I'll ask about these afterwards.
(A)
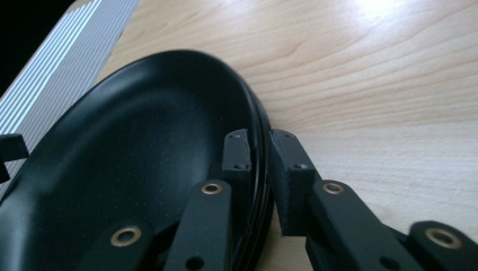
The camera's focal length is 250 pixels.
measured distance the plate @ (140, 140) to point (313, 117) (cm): 14
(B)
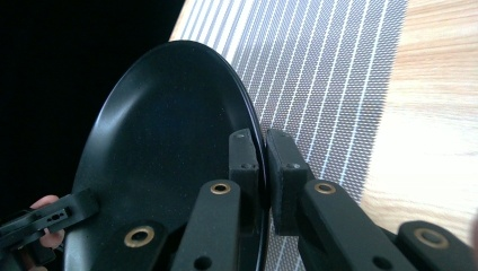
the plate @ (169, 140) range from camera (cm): 19
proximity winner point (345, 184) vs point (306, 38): point (345, 184)
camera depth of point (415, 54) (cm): 14
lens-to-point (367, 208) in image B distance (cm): 13
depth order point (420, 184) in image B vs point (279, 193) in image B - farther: point (420, 184) in image B
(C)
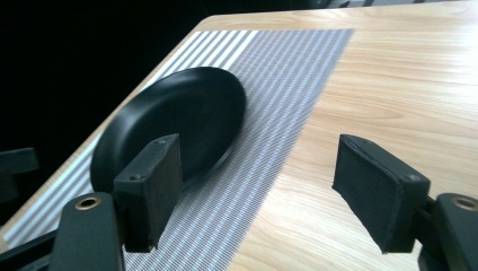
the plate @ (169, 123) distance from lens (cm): 33
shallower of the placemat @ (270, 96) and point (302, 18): placemat @ (270, 96)
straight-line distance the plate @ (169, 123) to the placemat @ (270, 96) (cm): 14
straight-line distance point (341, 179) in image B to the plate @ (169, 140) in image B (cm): 12
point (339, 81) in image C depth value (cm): 27
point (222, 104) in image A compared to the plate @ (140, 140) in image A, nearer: point (222, 104) in image A
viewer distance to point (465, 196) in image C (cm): 6
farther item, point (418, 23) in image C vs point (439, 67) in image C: point (418, 23) in image C
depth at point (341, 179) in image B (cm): 15
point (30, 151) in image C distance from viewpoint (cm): 26
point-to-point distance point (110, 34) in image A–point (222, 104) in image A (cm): 34
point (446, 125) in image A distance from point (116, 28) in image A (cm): 45
